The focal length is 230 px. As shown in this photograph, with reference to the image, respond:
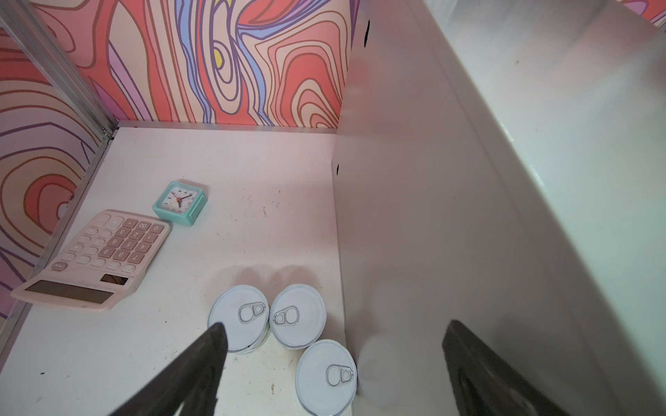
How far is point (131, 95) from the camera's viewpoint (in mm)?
494

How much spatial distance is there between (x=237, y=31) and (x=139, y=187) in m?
0.33

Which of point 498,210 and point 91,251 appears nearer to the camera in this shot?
point 498,210

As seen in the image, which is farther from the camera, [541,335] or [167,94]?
[167,94]

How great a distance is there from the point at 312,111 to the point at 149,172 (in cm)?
36.5

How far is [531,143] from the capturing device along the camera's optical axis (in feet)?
0.28

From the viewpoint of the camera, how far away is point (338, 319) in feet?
1.21

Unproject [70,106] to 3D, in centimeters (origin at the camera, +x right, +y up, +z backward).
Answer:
(-52.1, 17.9, -45.7)

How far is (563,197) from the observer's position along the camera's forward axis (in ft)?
0.24

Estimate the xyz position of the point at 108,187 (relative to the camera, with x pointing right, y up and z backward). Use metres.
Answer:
(-0.417, 0.028, -0.427)

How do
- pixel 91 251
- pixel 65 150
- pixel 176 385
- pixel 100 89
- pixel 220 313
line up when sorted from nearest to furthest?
pixel 176 385, pixel 220 313, pixel 91 251, pixel 65 150, pixel 100 89

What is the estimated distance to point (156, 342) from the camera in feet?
1.06

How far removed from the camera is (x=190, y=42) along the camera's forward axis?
433 mm

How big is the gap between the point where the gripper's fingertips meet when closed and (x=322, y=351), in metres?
0.23

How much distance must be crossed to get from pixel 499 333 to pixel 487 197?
0.154ft

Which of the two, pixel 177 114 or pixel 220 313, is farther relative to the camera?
pixel 177 114

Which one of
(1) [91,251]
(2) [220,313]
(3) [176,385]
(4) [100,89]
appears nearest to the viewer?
(3) [176,385]

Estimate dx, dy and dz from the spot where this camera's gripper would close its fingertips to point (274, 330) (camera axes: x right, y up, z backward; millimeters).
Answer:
(-77, -100, -205)

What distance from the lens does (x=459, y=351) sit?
79mm

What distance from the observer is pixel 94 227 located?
1.222 feet

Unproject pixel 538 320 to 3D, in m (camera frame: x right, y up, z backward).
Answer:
(0.063, -0.034, -0.072)

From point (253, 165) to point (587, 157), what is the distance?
497 millimetres

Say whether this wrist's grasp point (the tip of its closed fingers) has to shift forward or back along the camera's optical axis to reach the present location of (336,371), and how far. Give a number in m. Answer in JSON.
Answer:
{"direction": "forward", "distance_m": 0.191}

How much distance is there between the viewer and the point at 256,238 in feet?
1.37

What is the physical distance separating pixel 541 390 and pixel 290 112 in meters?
0.59

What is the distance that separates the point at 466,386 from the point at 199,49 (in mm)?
579

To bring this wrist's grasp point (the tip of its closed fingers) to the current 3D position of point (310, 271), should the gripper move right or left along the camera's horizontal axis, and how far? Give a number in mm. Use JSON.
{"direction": "left", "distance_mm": 42}
